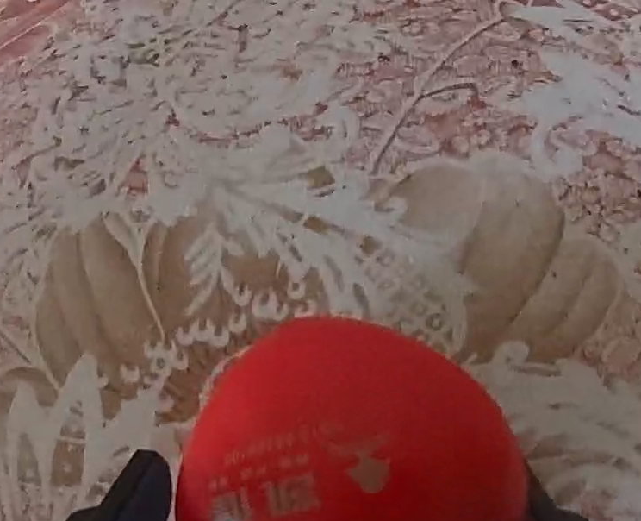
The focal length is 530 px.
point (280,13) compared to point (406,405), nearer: point (406,405)
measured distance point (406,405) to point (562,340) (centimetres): 6.3
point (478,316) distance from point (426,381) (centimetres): 4.9
